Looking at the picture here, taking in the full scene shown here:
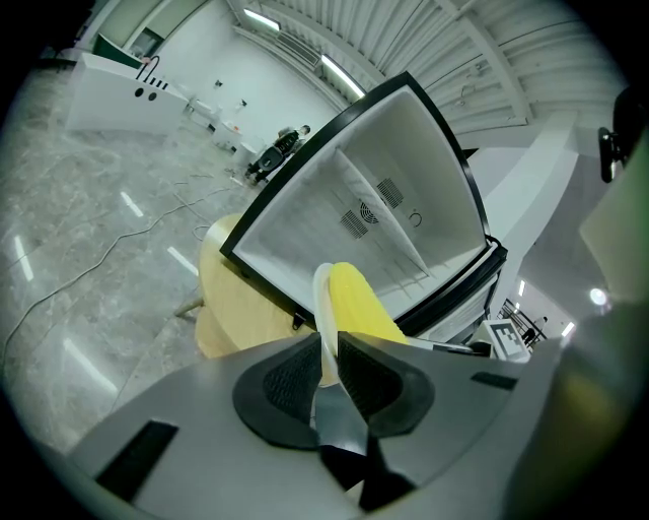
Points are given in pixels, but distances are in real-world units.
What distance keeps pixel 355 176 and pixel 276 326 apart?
0.330 metres

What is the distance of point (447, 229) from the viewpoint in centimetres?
36.4

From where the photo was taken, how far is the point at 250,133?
8.830ft

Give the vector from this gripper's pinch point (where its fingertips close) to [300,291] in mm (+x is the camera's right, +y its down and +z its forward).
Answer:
(-66, 22, 232)

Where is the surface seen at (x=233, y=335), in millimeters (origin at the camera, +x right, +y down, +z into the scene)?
(-146, 122, 206)

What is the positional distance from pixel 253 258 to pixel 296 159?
0.197 m

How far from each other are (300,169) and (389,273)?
391 millimetres

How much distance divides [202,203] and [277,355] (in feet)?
5.835

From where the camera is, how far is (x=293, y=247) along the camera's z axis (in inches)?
17.72

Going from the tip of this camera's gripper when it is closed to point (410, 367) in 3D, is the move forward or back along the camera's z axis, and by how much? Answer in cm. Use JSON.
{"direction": "back", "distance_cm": 5.5}

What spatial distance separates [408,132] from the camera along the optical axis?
230mm

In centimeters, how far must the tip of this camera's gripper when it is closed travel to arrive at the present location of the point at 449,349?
13.5

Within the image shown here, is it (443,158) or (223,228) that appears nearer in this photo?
(443,158)

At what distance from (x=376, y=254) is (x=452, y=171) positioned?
1.076 ft

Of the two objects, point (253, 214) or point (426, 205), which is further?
point (426, 205)

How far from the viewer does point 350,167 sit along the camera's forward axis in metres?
0.242

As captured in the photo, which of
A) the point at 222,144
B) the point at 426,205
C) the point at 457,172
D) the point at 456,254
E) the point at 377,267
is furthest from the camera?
the point at 222,144

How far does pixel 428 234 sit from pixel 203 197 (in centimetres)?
191.1

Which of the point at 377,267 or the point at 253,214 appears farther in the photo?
the point at 377,267

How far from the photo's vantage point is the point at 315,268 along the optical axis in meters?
0.478

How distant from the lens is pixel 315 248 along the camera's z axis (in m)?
0.485

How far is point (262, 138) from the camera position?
2.772m

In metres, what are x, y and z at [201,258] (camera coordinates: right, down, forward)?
(-0.236, -0.001, 0.243)

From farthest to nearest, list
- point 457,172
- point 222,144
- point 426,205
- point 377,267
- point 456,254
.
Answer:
point 222,144, point 377,267, point 426,205, point 456,254, point 457,172

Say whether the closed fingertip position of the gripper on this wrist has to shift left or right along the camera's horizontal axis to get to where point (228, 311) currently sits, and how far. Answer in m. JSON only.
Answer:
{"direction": "left", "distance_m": 0.174}

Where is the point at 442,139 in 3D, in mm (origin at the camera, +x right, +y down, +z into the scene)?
(196, -201, 181)

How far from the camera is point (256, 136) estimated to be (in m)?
2.735
